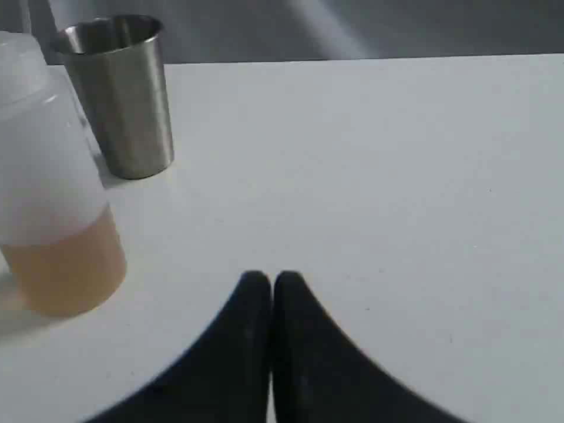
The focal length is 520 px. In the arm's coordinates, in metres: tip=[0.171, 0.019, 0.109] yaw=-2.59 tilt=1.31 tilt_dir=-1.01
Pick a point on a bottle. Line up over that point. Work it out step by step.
Bottle: at (6, 115)
Where the gripper would land: below the image
Gap right in the image ≈ -0.139 m
Gap up in the image ≈ 0.163 m
Image right, in the arm's axes = (cos(yaw), sin(yaw)) = (cos(-2.59), sin(-2.59)) = (-0.852, -0.524)
Image up, in the arm's axes = (-sin(yaw), cos(yaw)) = (0.524, -0.852)
Move = gap right × image right + gap up × image up = -0.139 × (-0.852, -0.524) + 0.163 × (0.524, -0.852) = (0.204, -0.066) m
Goal = tip + move = (0.171, 0.019) + (0.204, -0.066) = (0.375, -0.047) m
Length of the move = √(0.204² + (-0.066)²) = 0.214 m
Already lined up (within 0.02 m)? 0.214 ≥ 0.02, so no
